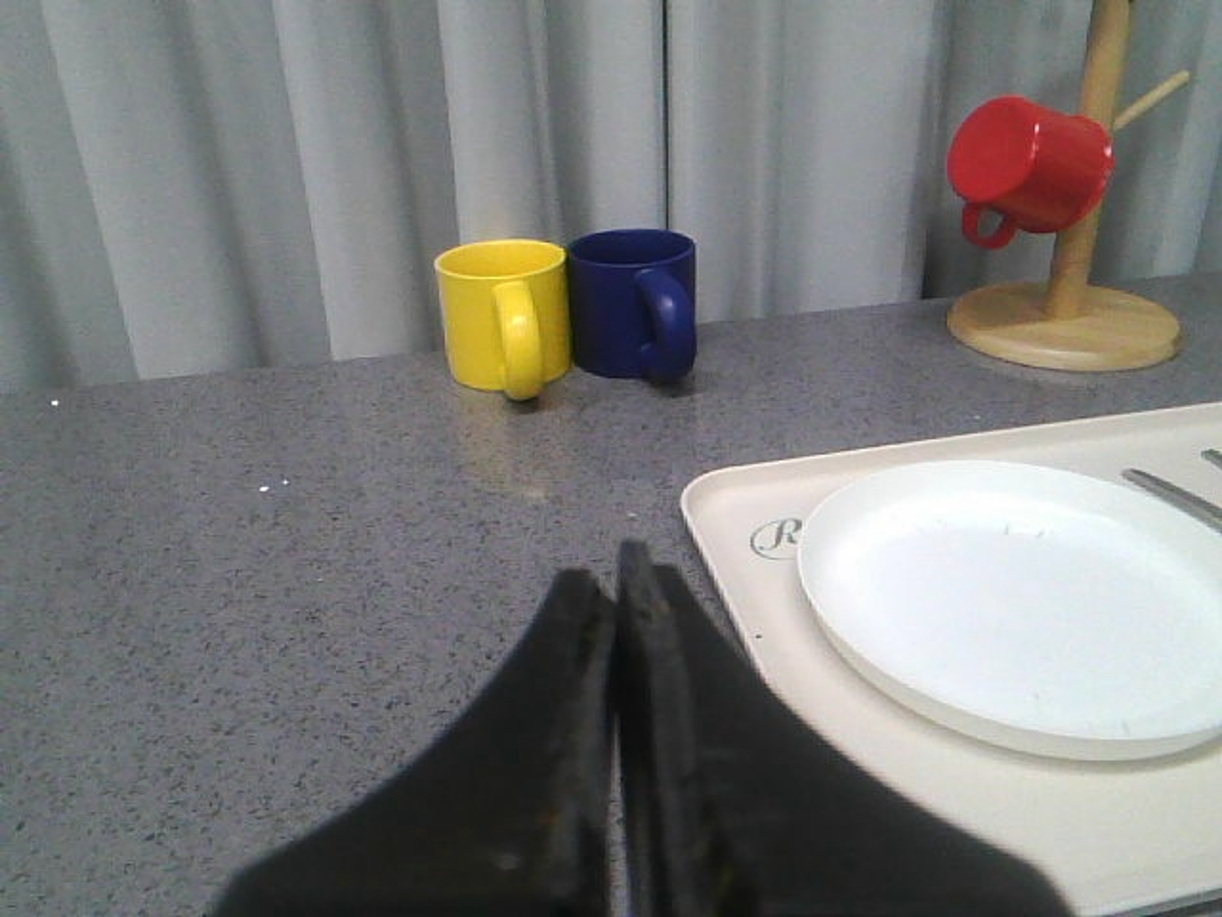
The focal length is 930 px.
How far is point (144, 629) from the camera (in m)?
0.420
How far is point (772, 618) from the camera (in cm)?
40.4
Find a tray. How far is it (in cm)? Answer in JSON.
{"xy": [1127, 831], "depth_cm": 30.1}
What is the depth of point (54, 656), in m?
0.407
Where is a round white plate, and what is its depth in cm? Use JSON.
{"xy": [1033, 606], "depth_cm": 39.9}
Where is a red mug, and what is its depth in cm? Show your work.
Position in the image: (1033, 163)
Edges: (1014, 96), (1048, 231)
Size in pixels = √((1048 − 1014)² + (231 − 96)²) = 139 px
Real size ≈ 8.7 cm
Depth = focal length × real size ÷ size in pixels = 930 × 8.7 ÷ 139 = 58.2 cm
